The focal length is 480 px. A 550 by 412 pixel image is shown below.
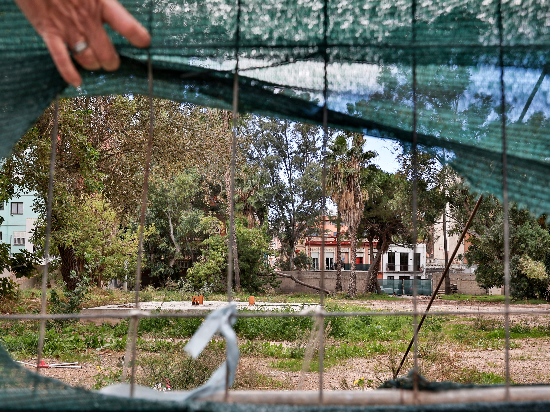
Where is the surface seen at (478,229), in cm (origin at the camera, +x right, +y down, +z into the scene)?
(812, 95, 1901)

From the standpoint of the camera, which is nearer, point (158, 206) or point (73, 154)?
point (73, 154)

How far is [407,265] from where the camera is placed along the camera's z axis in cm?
3714

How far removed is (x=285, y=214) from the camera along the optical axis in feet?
93.1

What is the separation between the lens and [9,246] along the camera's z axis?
8.08 m

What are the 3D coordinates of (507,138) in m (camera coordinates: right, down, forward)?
(0.85, -0.25, 1.75)

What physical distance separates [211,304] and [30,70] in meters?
12.8

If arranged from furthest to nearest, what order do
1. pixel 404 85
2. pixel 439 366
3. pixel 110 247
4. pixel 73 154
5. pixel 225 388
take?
1. pixel 110 247
2. pixel 73 154
3. pixel 439 366
4. pixel 404 85
5. pixel 225 388

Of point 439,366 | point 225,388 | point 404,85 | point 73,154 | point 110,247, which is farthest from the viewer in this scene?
point 110,247

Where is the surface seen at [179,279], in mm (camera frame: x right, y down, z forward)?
(-4323, 3373, 22036)

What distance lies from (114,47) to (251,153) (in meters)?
26.8

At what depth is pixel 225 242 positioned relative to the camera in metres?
21.1

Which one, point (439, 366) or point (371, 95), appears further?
point (439, 366)

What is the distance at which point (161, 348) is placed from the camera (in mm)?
7162

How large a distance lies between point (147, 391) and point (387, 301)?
2081 cm

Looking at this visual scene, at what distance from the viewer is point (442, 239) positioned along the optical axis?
36.6 meters

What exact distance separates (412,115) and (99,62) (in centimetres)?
108

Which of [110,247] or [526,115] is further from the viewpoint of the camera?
[110,247]

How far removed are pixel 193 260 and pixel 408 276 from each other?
55.2ft

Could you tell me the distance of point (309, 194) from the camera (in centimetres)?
2739

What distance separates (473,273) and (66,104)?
81.0 feet

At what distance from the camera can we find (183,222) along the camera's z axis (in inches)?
995

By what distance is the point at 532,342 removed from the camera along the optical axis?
8884 mm
